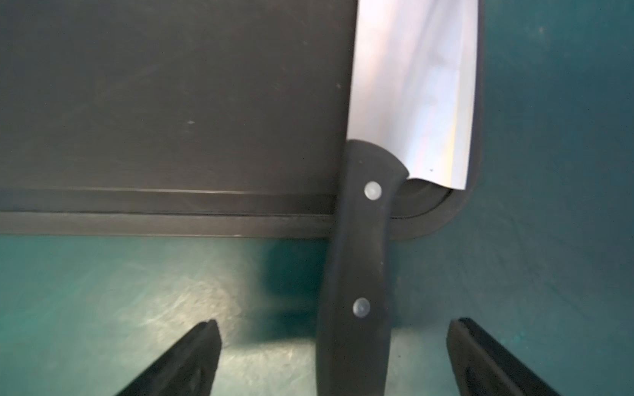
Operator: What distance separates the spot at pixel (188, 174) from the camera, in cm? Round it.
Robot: 13 centimeters.
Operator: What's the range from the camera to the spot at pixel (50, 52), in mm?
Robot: 129 millimeters.
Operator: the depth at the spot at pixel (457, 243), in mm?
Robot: 134 millimeters.
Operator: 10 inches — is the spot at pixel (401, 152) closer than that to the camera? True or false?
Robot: True.
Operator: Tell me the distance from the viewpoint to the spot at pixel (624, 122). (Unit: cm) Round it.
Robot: 14 centimeters.
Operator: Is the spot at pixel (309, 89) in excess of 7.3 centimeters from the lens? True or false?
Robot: True.
